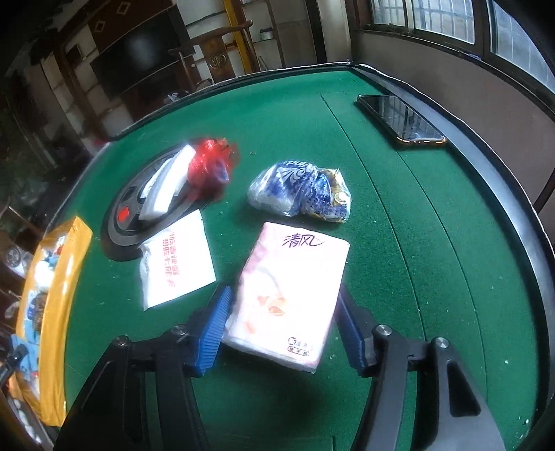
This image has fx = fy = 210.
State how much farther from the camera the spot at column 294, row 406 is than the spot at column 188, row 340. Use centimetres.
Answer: Roughly 3.3 cm.
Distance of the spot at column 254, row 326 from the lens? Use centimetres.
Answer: Roughly 10.5 cm.
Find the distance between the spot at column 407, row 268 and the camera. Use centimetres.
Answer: Roughly 14.2 cm.
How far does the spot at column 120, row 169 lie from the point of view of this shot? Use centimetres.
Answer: Roughly 37.7 cm.
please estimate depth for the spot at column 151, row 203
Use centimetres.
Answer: Roughly 20.2 cm.
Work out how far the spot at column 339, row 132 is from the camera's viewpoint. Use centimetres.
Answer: Roughly 26.1 cm.
